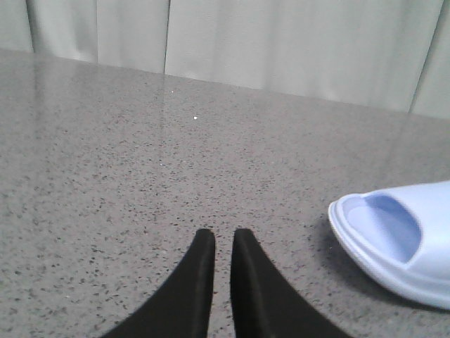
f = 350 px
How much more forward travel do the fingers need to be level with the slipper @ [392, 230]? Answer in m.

about 0.113 m

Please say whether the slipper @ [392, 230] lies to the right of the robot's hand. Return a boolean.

true

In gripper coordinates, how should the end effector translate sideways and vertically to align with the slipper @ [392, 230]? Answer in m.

0.120 m right, 0.064 m down

